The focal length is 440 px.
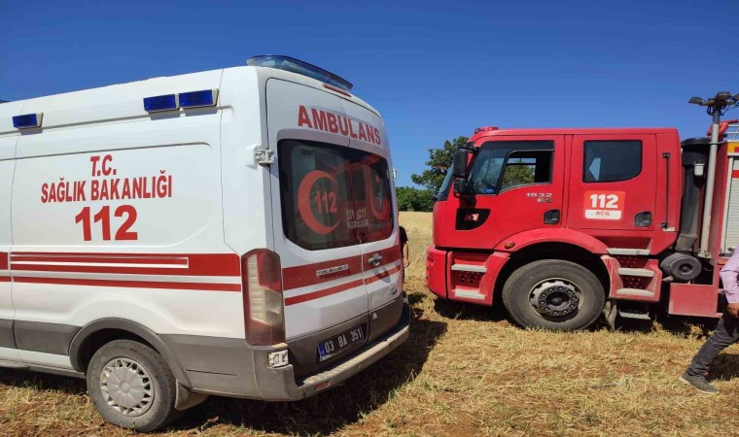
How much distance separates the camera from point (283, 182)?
2.78 metres

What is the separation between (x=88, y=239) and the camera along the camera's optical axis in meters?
3.08

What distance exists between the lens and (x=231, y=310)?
2.70 meters

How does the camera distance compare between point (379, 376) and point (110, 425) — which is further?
point (379, 376)

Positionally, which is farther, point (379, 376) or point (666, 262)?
point (666, 262)

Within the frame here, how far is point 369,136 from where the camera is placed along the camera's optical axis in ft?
12.4

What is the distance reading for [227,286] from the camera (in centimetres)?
269

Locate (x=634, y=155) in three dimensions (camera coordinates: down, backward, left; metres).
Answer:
(-0.72, -5.05, -3.05)

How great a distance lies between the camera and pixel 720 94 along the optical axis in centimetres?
465

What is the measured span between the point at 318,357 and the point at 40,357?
7.37ft

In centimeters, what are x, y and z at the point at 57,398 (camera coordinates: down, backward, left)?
(153, -372, 264)

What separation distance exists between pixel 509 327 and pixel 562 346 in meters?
0.79

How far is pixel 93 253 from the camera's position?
10.0 ft

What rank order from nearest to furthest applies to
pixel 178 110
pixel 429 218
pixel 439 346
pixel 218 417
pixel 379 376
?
pixel 178 110 → pixel 218 417 → pixel 379 376 → pixel 439 346 → pixel 429 218

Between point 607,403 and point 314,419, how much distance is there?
2342mm

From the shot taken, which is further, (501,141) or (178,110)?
(501,141)

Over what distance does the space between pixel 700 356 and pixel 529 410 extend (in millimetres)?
1649

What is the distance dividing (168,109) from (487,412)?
3.21m

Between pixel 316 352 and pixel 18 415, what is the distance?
2551 millimetres

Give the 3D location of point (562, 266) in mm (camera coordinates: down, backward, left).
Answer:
(569, -5184, -2282)

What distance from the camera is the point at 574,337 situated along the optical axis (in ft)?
16.5

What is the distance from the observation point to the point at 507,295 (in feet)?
17.5

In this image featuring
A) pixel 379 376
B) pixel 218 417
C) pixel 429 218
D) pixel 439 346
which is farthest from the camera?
pixel 429 218
